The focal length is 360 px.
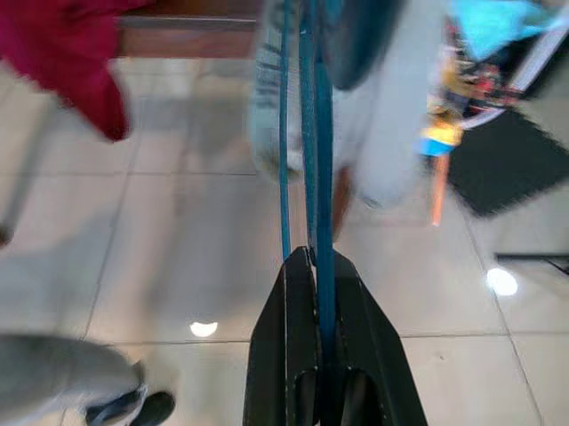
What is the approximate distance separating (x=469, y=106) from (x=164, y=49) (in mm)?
592

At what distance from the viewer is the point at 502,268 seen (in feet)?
3.15

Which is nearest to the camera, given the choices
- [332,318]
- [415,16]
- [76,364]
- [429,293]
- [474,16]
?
[332,318]

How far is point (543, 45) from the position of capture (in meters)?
0.66

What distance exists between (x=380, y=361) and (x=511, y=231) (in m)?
1.14

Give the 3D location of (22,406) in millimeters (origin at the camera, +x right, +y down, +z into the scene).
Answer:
(-273, 212, 373)

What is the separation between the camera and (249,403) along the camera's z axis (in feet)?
0.20

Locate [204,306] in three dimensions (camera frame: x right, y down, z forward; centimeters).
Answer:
(-20.5, 26.1, 91.6)

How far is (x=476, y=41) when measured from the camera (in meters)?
0.67

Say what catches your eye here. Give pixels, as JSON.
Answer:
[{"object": "blue wires", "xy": [307, 133]}]

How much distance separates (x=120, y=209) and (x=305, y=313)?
1118 mm

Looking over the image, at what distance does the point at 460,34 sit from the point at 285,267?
74.5 centimetres

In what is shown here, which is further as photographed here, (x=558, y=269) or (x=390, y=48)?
(x=558, y=269)

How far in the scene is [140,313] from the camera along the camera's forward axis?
904 mm

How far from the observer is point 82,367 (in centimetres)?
45.6

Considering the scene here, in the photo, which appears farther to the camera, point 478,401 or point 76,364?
point 478,401

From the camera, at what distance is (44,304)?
90.0 cm

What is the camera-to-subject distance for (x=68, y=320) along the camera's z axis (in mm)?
882
